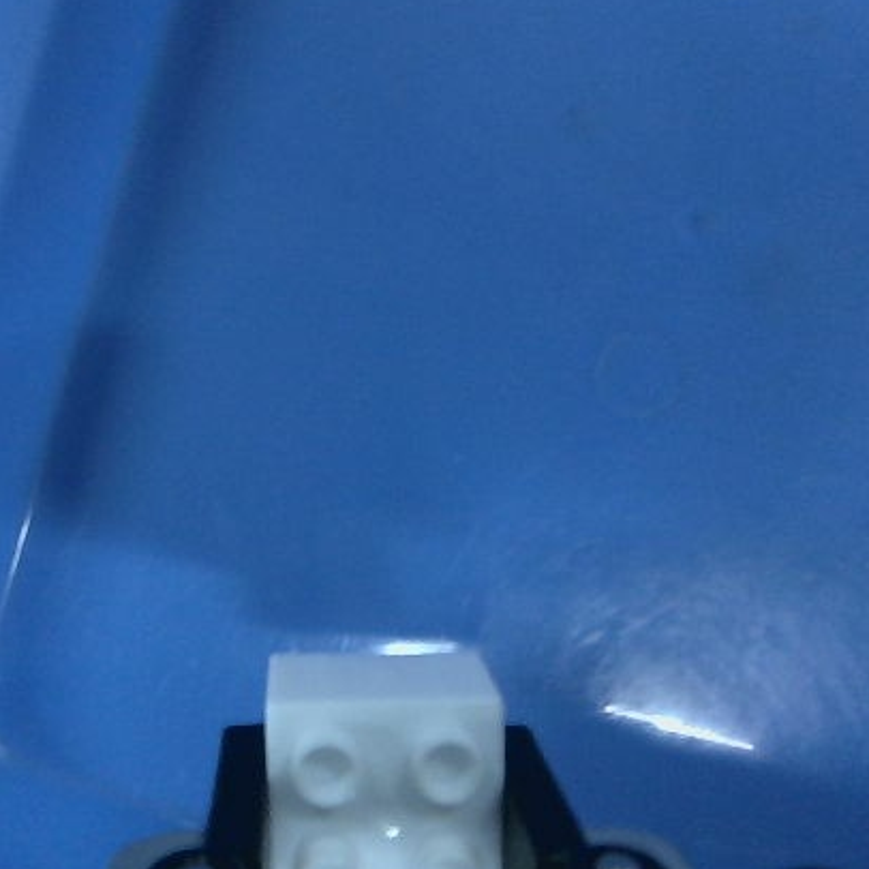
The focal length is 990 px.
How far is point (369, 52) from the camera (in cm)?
18.8
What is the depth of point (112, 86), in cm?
18.7
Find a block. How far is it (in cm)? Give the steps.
Location: (382, 743)
Opposite edges: (270, 788), (501, 788)
Size in pixels = 501 - 270 = 231 px
Physical size ≈ 3.2 cm
Distance from the camera = focal length · physical size / size in pixels = 990 · 3.2 / 231 = 13.7 cm
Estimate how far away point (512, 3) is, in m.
0.185
